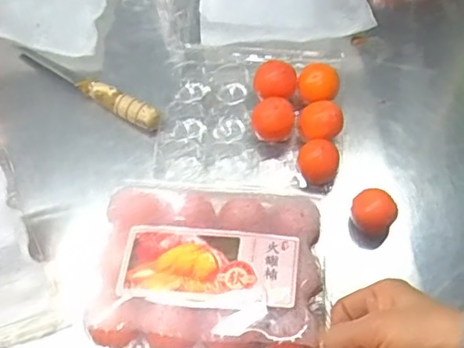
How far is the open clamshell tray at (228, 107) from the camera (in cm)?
60.6
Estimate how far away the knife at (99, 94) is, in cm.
63.9
